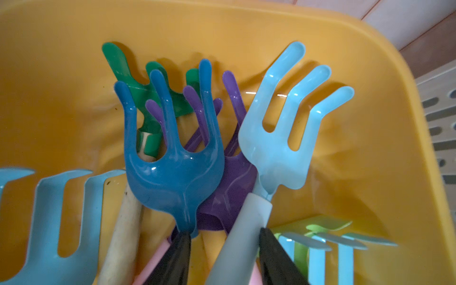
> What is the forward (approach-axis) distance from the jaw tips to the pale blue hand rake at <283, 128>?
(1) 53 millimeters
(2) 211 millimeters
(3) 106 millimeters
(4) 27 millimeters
(1)
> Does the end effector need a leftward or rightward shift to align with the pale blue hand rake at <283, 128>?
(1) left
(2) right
(2)
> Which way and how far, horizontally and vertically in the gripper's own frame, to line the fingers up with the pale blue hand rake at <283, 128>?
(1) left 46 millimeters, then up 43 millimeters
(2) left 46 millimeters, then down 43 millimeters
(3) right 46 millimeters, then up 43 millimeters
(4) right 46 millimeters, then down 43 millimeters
(3)
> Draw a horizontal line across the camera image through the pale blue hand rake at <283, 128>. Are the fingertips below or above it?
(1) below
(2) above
(1)
